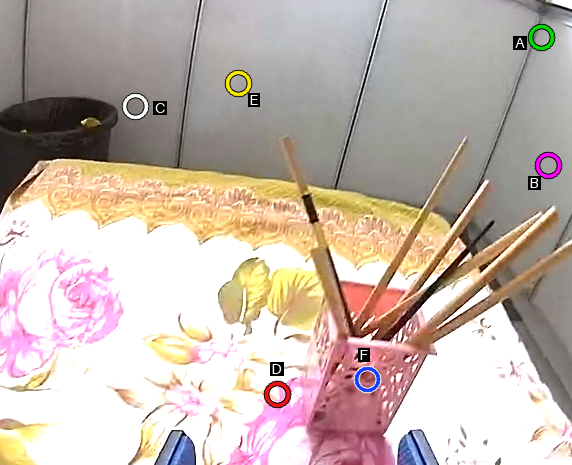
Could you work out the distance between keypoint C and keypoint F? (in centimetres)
96.1cm
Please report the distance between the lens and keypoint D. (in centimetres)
39.8cm
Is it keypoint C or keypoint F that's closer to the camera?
keypoint F
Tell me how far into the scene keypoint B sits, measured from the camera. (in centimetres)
104.2cm
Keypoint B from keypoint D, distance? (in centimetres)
93.9cm
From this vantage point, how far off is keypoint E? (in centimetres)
112.3cm
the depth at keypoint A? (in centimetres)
108.3cm
